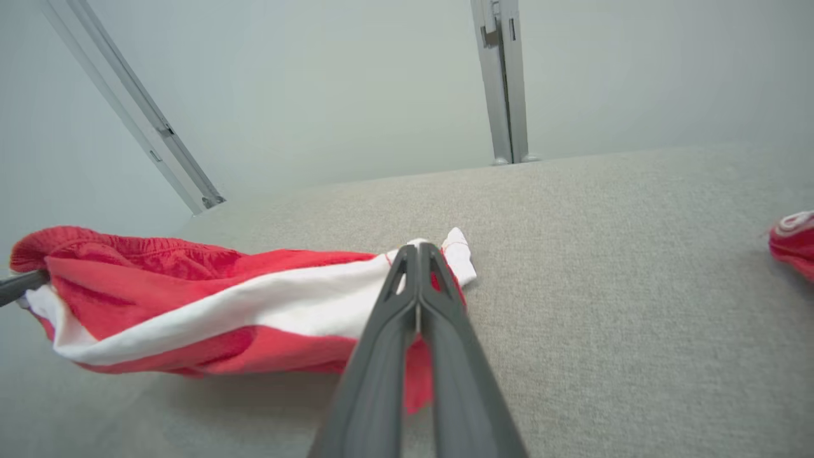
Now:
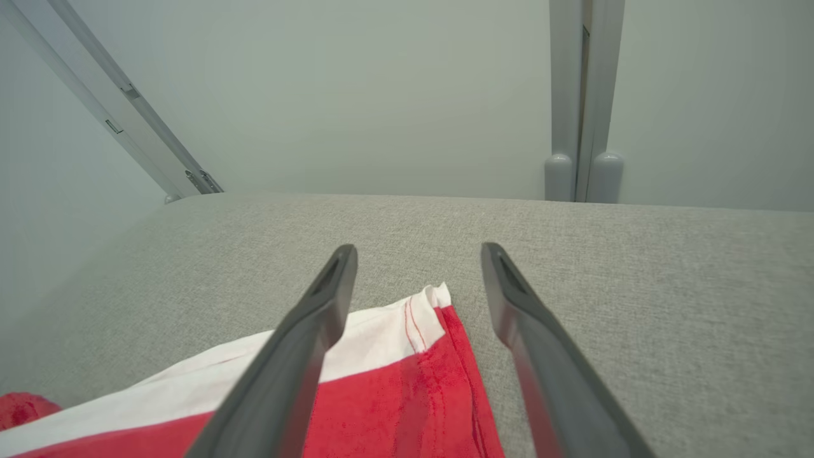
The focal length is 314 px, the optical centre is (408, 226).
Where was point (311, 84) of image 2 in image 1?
[326, 118]
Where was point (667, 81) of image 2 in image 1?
[555, 104]
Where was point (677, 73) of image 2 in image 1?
[560, 99]
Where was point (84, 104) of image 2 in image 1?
[131, 139]
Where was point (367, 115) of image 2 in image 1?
[367, 138]
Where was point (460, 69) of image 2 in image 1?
[431, 104]
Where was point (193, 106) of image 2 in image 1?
[226, 139]
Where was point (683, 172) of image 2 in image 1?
[578, 161]
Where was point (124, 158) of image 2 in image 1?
[159, 183]
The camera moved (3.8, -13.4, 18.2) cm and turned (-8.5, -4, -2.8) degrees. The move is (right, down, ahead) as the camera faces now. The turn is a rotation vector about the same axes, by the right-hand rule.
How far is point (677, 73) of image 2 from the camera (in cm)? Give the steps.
Match in image 1: (560, 99)
Lens distortion: too large to triangulate
Depth ≈ 33.6 cm
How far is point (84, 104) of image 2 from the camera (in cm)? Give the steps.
Match in image 1: (131, 139)
Lens distortion: too large to triangulate
Depth ≈ 68.1 cm
